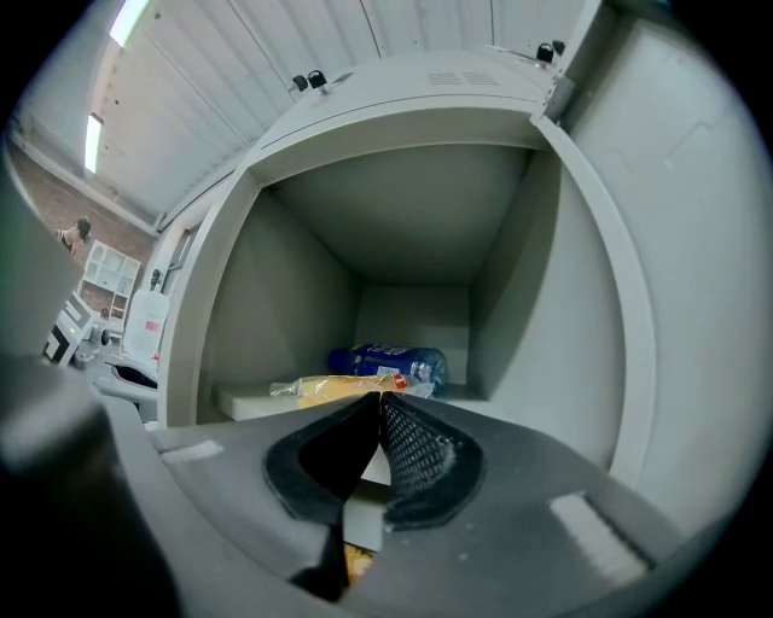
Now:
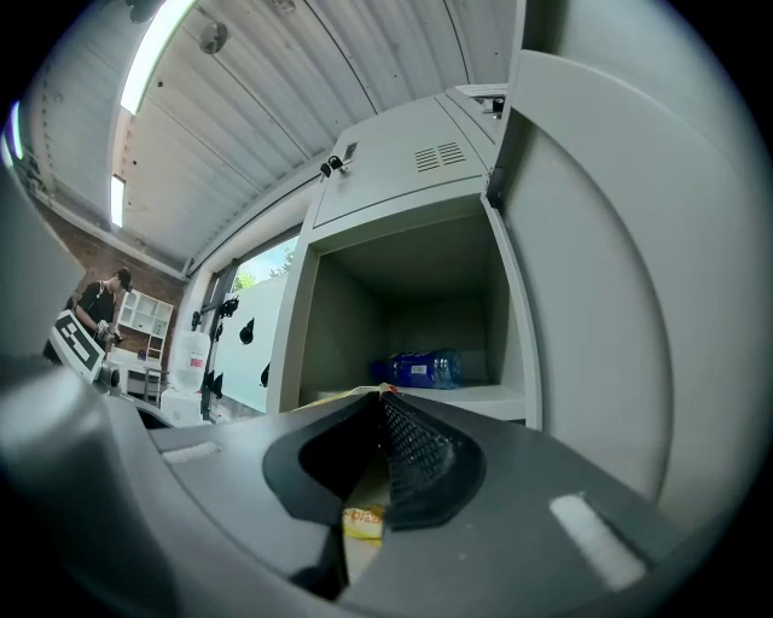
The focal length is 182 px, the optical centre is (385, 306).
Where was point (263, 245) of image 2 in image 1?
hidden
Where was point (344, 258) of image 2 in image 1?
[306, 203]
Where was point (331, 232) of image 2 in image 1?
[285, 145]
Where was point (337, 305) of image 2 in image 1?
[286, 268]
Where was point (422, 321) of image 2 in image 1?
[398, 306]
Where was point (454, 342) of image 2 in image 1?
[436, 341]
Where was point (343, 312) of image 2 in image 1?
[294, 278]
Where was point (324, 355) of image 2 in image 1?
[254, 337]
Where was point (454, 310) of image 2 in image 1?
[439, 298]
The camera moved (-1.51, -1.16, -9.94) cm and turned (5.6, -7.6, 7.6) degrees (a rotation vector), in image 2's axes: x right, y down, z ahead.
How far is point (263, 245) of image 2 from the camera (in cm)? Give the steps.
Same point in image 1: hidden, so can't triangulate
Depth by eye ≈ 189.7 cm
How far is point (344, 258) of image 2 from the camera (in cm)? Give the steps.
Same point in image 1: (306, 203)
Lens distortion: too large to triangulate
Depth by eye ≈ 32.9 cm
